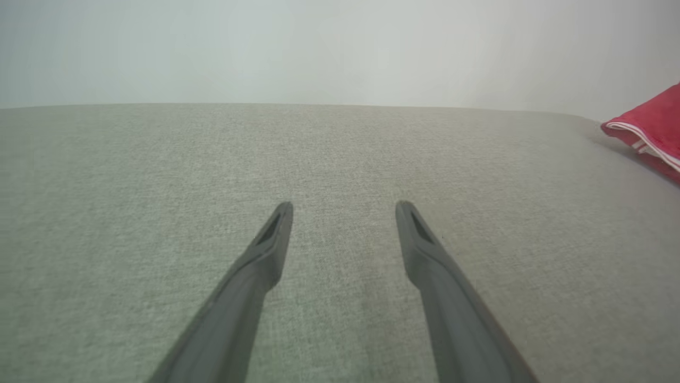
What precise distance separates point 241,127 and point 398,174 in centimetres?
14.8

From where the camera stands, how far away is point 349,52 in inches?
18.11

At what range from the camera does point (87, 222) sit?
131mm

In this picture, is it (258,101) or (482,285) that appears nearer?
(482,285)

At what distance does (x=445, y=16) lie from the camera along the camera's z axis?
0.464 meters

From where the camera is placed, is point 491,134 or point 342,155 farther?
point 491,134

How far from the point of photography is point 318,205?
0.527ft

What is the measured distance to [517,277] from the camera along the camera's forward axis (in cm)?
14.0

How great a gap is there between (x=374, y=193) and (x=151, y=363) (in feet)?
0.467

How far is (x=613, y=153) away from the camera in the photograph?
297 mm

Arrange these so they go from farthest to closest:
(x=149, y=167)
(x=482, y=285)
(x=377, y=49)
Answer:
(x=377, y=49) > (x=149, y=167) > (x=482, y=285)

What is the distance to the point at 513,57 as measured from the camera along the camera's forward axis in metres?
0.552

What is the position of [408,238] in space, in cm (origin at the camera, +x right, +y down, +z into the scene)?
(2.3, 1.2, 8.6)

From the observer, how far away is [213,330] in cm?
5.9

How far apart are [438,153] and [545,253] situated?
0.115m

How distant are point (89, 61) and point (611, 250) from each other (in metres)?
0.641

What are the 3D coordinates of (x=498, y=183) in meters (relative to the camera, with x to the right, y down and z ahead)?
(0.127, -0.014, 0.206)

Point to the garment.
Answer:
(651, 132)
